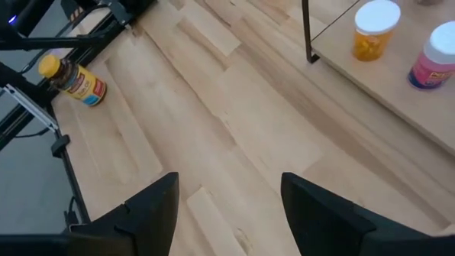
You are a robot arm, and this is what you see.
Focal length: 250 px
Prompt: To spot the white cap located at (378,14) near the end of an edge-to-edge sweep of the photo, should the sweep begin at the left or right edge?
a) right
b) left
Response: b

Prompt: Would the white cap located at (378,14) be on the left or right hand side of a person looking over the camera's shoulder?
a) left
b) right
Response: b

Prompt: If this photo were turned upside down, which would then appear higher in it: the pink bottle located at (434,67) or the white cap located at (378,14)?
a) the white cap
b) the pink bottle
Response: b

